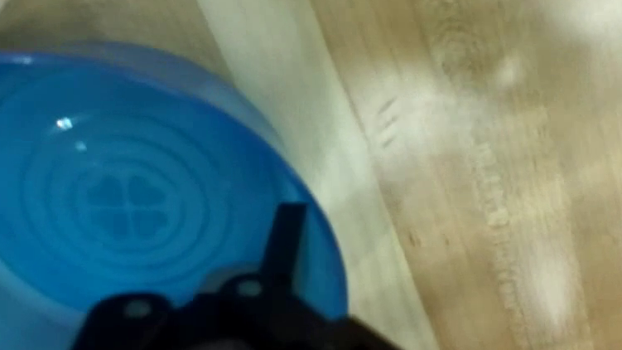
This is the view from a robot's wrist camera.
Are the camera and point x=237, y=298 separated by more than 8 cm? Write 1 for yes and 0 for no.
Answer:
1
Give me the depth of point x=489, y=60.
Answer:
16.2 cm
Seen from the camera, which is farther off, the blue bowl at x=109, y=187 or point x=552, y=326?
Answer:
Point x=552, y=326
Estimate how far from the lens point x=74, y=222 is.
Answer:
18.7 cm
